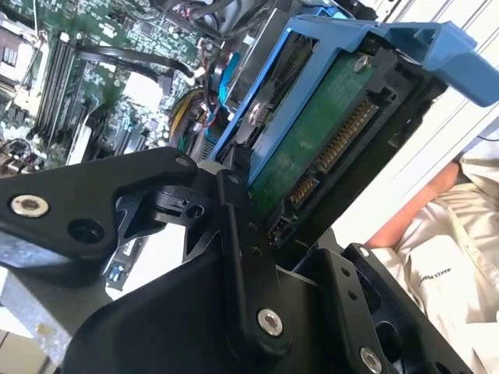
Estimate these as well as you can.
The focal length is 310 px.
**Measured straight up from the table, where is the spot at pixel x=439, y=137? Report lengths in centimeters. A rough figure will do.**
0

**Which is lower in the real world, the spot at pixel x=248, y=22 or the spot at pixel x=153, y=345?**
spot at pixel x=248, y=22

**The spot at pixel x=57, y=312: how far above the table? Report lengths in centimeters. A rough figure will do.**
37

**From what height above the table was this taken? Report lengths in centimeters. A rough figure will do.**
40

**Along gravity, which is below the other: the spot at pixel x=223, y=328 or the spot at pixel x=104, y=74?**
spot at pixel x=104, y=74

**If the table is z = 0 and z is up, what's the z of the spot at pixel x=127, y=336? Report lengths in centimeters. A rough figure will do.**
37

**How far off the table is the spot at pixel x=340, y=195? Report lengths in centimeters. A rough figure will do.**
33

